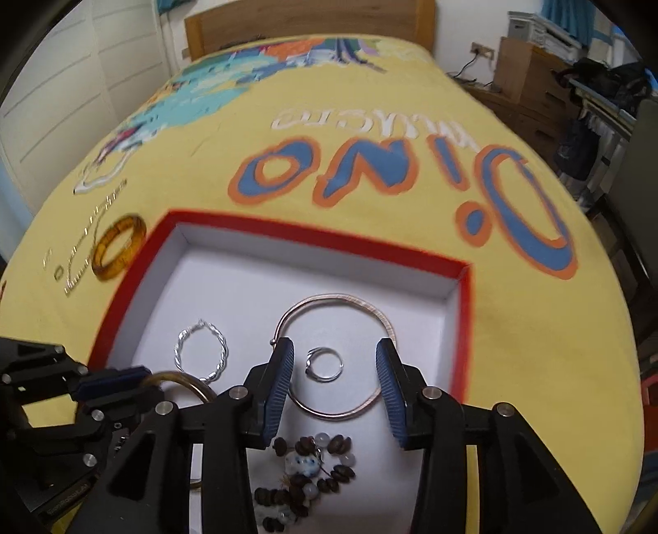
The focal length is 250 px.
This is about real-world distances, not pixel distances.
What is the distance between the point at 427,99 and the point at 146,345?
585 millimetres

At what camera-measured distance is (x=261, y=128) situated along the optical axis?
0.292 meters

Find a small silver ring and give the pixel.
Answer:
[324,363]

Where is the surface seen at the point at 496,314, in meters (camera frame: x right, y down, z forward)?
(0.105, 0.022, 0.139)

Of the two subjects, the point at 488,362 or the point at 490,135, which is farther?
the point at 490,135

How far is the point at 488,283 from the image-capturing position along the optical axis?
150mm

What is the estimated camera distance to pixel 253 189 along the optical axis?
210mm

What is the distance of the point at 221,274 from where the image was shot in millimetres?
167

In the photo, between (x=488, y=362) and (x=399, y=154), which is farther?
(x=399, y=154)

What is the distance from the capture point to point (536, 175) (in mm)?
243

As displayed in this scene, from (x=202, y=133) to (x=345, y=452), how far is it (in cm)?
43.3

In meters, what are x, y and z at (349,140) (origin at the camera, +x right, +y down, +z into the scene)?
(0.017, -0.155, 0.251)

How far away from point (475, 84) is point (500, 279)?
157.2cm

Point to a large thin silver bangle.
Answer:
(370, 308)

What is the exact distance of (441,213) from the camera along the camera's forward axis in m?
0.181

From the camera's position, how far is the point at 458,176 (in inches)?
8.33

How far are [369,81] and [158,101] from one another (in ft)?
2.602

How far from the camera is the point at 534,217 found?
19.0 cm

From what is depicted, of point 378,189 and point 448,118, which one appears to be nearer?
point 378,189
